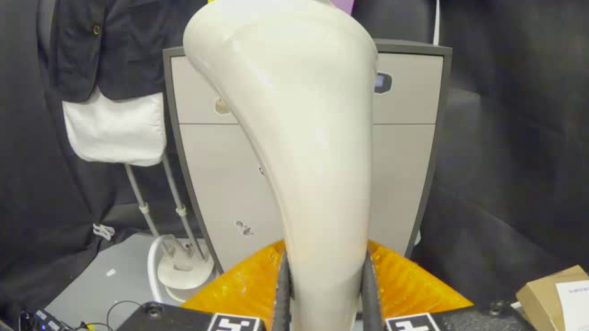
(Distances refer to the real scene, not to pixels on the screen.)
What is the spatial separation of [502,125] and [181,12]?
2.897 ft

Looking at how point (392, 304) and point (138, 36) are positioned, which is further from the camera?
point (138, 36)

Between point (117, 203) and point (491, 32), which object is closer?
point (491, 32)

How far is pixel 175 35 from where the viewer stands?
0.540 meters

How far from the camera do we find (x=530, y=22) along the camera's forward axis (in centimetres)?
44.6

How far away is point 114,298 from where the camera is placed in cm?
104.2

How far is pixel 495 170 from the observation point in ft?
2.388

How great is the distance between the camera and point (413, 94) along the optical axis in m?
0.494

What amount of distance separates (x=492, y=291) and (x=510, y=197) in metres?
0.404

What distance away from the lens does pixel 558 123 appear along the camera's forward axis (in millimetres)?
466

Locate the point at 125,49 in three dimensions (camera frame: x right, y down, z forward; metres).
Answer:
(-0.379, -0.272, 0.521)

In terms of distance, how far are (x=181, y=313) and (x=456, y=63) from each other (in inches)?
40.45

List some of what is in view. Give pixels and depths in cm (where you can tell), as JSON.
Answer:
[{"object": "grey drawer cabinet", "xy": [409, 102], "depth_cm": 50.3}, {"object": "white garment", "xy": [115, 127], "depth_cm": 58.8}, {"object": "cream garment steamer", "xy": [296, 138]}, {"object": "cardboard box", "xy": [566, 318]}]

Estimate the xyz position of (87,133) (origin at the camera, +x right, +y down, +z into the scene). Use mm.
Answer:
(-521, -71, 599)

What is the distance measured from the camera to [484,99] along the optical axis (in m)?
0.719

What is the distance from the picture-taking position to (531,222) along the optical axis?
1.950 ft

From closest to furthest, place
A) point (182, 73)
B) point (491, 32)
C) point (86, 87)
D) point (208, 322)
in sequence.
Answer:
point (208, 322) → point (182, 73) → point (86, 87) → point (491, 32)

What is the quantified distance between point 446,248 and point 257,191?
848 mm
